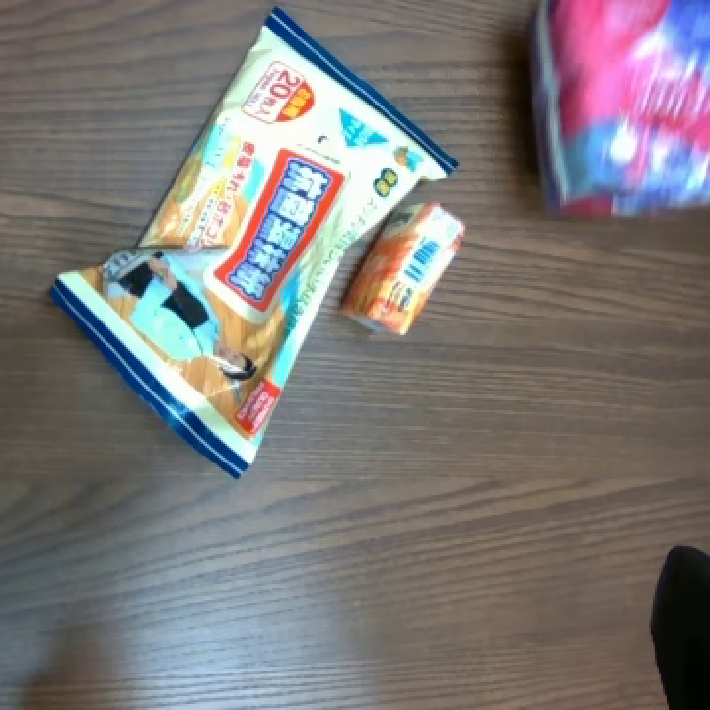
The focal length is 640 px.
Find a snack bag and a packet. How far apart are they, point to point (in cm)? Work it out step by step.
Snack bag: pixel (310, 158), depth: about 35.7 cm
Packet: pixel (651, 146), depth: about 35.5 cm
Offset in the image plane: about 19.1 cm
Depth offset = 35.7 - 35.5 = 0.2 cm
Straight-line distance = sqrt(offset in the image plane^2 + depth offset^2) = sqrt(19.1^2 + 0.2^2) = 19.1 cm
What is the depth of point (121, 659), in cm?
38.4
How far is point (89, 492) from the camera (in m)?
0.371
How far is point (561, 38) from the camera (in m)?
0.365
